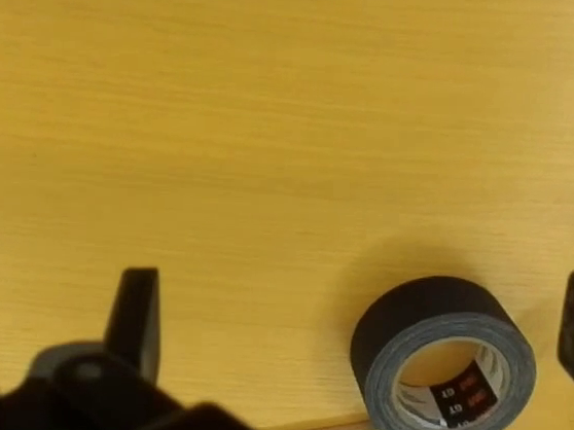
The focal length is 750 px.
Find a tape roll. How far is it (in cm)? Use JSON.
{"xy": [444, 416], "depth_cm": 54.7}
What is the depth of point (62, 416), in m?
0.110
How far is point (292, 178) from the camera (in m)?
0.504
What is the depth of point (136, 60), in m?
0.468
